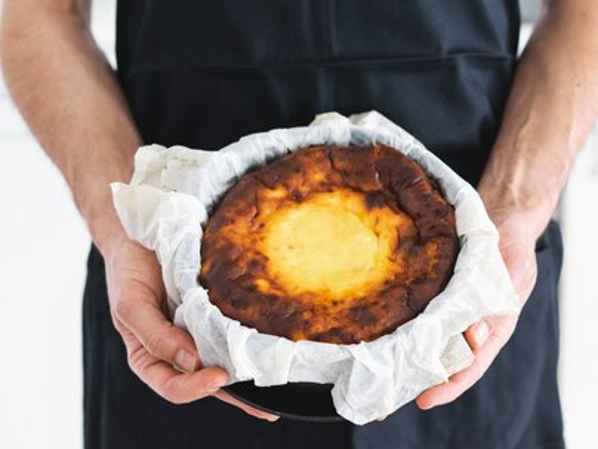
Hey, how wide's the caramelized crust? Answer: 176 millimeters
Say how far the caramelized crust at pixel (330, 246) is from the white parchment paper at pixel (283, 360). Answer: 114 millimeters
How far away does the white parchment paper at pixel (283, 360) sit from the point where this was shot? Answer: 1116 millimeters
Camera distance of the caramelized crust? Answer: 1203 millimeters
